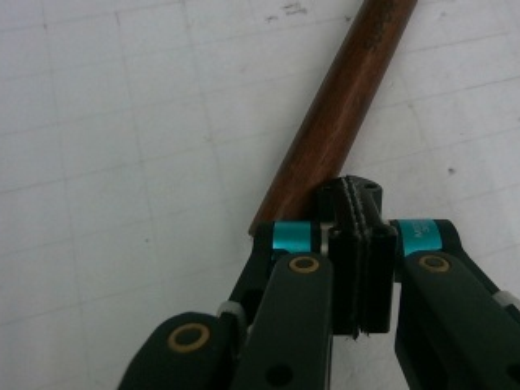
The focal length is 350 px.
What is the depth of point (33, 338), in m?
0.099
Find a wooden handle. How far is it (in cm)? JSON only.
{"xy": [325, 135], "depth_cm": 9.0}
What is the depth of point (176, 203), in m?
0.112
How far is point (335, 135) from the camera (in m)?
0.090
